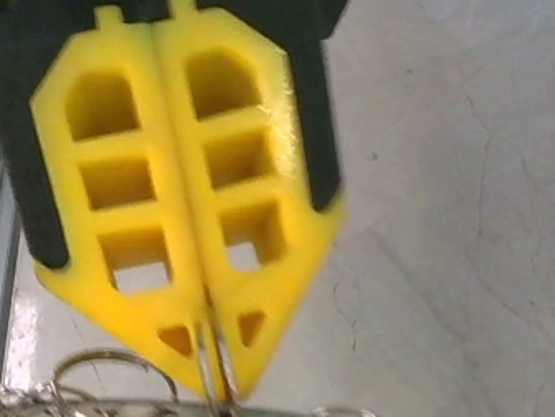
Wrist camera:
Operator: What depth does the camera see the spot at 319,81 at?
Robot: Approximately 105mm
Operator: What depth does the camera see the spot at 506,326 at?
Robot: Approximately 293mm
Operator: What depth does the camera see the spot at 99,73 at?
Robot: Approximately 96mm
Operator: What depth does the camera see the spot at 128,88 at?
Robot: Approximately 99mm
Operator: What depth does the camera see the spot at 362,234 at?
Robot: Approximately 313mm
